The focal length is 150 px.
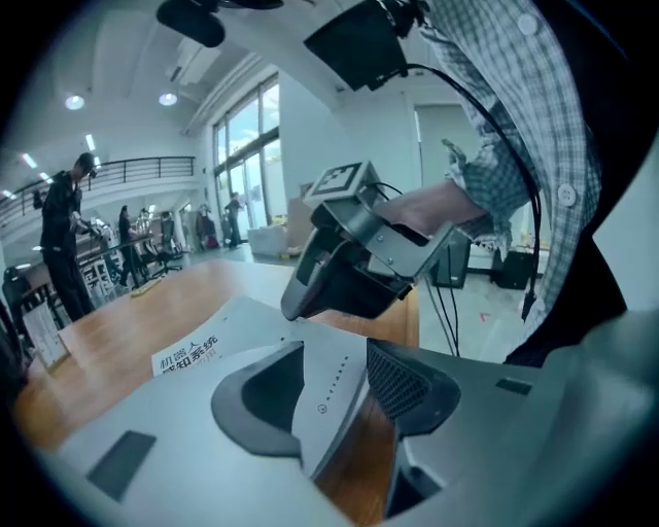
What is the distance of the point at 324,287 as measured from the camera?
155mm

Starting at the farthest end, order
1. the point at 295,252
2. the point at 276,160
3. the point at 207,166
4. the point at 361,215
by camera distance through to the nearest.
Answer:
1. the point at 207,166
2. the point at 276,160
3. the point at 295,252
4. the point at 361,215

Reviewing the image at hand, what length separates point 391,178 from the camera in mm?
2032

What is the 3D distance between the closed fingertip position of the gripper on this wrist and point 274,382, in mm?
59

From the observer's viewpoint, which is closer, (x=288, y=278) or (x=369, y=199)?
(x=369, y=199)

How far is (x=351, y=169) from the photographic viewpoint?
0.153 metres

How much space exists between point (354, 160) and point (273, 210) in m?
2.143

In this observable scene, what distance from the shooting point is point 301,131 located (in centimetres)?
223.0

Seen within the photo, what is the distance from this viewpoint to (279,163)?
2.896m

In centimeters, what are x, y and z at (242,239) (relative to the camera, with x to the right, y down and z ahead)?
(-268.5, -70.2, 405.8)

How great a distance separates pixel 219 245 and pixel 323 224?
17.168 ft

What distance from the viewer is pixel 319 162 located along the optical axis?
232.1 centimetres

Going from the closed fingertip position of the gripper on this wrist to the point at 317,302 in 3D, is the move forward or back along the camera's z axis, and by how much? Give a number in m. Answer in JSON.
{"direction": "forward", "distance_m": 0.050}

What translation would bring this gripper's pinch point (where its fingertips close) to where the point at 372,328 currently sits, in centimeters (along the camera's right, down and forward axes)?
(4.9, 5.0, 12.2)

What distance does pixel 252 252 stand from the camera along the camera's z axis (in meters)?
3.021

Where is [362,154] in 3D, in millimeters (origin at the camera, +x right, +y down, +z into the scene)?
(404, -1642, 2052)

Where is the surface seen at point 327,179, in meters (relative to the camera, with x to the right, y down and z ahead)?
(-0.009, -0.096, 0.165)

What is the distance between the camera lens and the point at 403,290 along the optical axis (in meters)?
0.158

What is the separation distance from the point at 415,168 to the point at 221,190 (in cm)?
494.9

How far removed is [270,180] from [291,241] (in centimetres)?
169.1

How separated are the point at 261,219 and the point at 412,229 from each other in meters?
4.096

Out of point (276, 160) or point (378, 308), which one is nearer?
point (378, 308)

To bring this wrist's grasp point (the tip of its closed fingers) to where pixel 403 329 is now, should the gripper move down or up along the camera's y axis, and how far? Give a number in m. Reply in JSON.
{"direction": "down", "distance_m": 0.050}

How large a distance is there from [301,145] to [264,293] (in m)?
2.973

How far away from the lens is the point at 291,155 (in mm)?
2461

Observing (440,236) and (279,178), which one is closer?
(440,236)

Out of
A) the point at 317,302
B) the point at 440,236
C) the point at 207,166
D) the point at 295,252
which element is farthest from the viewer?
the point at 207,166
